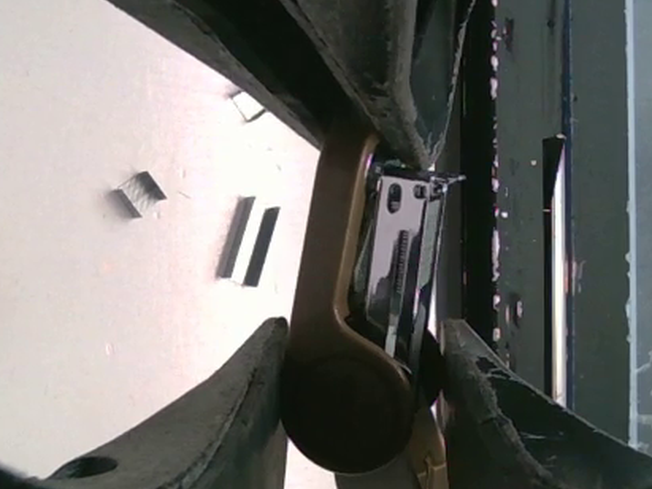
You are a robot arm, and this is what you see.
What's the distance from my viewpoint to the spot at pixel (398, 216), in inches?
Around 4.7 inches.
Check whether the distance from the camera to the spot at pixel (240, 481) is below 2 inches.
No.
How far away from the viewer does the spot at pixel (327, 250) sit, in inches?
Around 4.6 inches.
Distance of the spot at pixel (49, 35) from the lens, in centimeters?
Around 25.1 centimeters.
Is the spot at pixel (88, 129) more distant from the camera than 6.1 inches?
Yes.
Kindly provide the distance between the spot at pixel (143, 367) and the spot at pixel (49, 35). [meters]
Around 0.125 meters.
